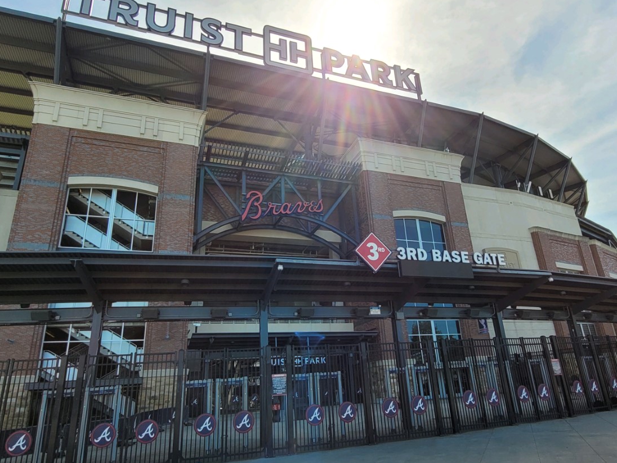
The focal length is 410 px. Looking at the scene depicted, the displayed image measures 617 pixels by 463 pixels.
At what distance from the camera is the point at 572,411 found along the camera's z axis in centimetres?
1178

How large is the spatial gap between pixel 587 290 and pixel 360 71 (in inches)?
686

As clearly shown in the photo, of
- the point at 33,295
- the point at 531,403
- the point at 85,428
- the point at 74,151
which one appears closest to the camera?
the point at 85,428

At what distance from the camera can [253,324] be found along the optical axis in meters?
18.9

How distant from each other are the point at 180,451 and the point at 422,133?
2230 cm

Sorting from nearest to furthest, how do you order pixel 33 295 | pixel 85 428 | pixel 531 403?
pixel 85 428
pixel 33 295
pixel 531 403

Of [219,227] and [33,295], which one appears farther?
[219,227]

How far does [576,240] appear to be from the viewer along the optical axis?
27.8 metres

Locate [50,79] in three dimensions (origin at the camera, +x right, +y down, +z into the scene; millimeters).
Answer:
(-13706, -8062, 22132)

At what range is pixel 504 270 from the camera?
11836 millimetres

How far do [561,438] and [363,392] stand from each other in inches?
174

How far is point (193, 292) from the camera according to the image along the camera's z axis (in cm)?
1072

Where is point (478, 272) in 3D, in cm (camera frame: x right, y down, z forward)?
(496, 119, 1166)

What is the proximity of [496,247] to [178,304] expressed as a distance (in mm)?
18894

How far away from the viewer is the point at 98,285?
970cm

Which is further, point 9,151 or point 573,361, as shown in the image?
point 9,151

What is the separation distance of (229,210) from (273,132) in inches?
302

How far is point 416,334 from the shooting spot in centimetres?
2106

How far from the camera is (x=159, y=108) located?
19643mm

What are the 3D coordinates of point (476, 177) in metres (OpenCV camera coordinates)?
(13.85, -4.47, 33.06)

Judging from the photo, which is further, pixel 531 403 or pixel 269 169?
pixel 269 169

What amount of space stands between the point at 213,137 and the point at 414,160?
13.3m

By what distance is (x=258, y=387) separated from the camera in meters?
9.44
